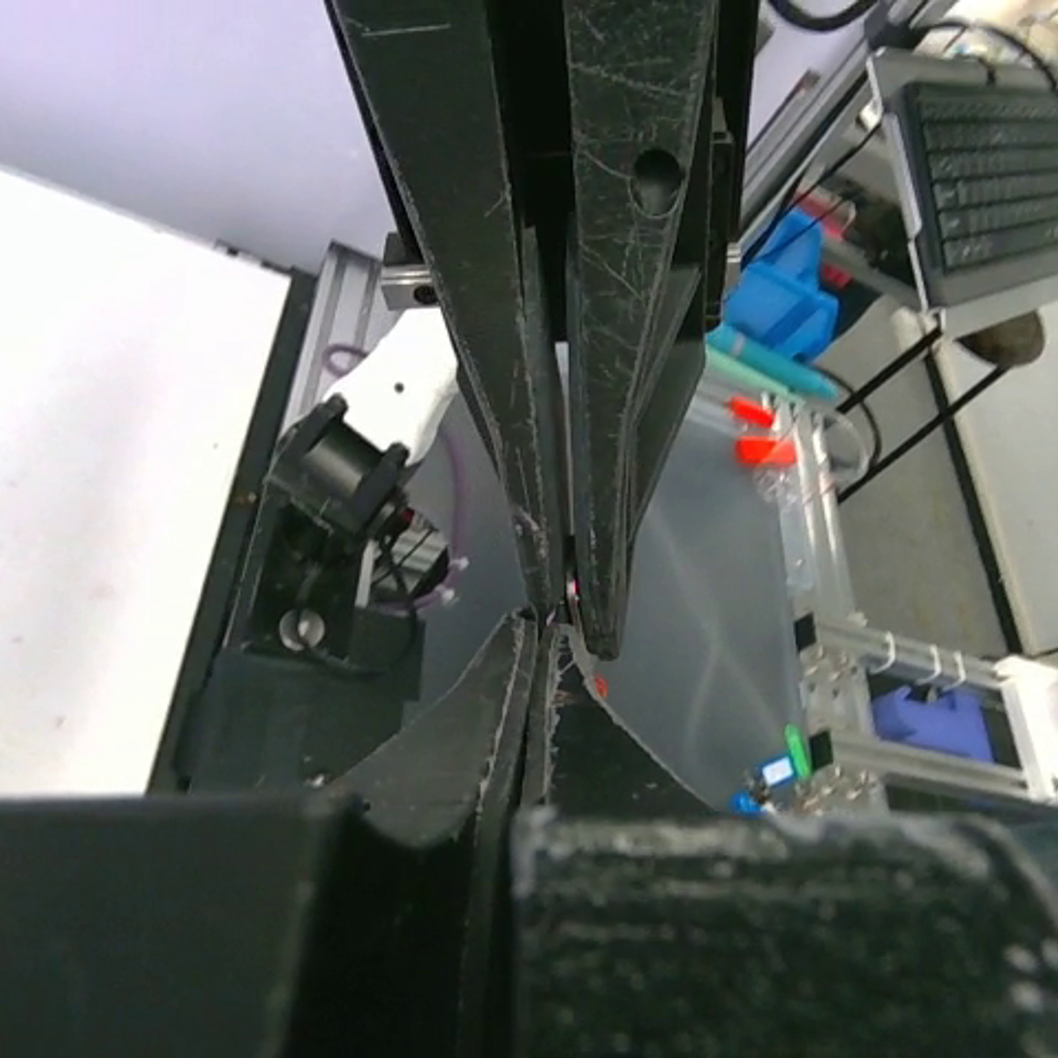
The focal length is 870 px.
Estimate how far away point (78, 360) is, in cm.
62.6
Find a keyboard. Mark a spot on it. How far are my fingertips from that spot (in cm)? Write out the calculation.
Where the fingertips would meet: pixel (539, 638), depth ~ 14.9 cm
Keyboard: pixel (1006, 186), depth ~ 63.0 cm
Ahead = object depth - fingertip depth = 63.0 - 14.9 = 48.1 cm
Right of the fingertips ~ 32.7 cm
Down from the fingertips ~ -27.6 cm
Straight-line distance = sqrt(ahead**2 + right**2 + down**2) = sqrt(48.1**2 + 32.7**2 + (-27.6)**2) = 64.4 cm
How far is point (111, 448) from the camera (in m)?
0.61
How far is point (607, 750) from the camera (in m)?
0.09
